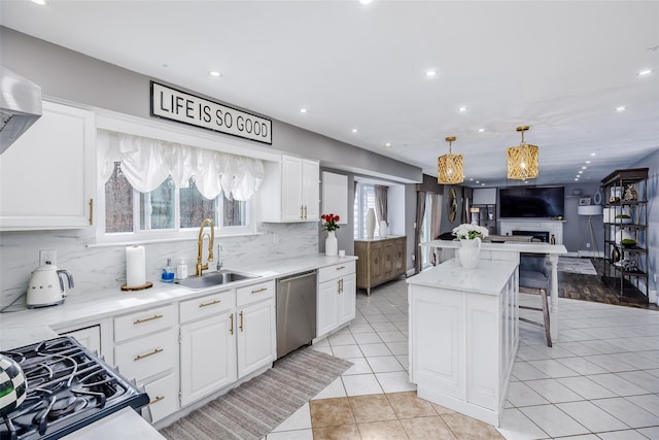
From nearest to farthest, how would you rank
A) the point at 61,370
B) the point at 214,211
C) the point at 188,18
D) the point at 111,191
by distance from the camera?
the point at 61,370
the point at 188,18
the point at 111,191
the point at 214,211

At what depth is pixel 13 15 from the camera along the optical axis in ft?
5.34

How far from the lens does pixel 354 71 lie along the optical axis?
7.50 feet

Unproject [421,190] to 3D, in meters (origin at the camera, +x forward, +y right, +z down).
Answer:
(7.56, 2.27, -0.74)

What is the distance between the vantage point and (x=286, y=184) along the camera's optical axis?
3.52 metres

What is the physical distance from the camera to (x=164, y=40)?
188 cm

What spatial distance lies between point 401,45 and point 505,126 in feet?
7.82

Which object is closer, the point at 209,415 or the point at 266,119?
the point at 209,415

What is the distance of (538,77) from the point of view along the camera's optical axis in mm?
2373

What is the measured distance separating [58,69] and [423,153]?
473 centimetres

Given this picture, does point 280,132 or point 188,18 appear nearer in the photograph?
point 188,18

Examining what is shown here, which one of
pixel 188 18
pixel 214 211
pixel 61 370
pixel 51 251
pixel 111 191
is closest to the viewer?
pixel 61 370

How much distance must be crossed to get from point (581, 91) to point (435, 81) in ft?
4.35

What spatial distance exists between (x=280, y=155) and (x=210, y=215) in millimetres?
1003

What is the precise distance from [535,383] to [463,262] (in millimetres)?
1151

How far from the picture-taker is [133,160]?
2.41 m

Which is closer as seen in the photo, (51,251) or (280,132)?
(51,251)

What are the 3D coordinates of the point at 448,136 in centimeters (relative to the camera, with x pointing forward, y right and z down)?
(414, 160, -112)

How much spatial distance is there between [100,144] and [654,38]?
12.1 feet

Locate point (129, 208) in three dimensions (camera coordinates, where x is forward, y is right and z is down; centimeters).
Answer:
(253, -165, -9)

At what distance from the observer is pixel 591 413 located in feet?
7.32

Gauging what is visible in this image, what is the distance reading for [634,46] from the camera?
76.4 inches

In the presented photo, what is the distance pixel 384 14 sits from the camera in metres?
1.64
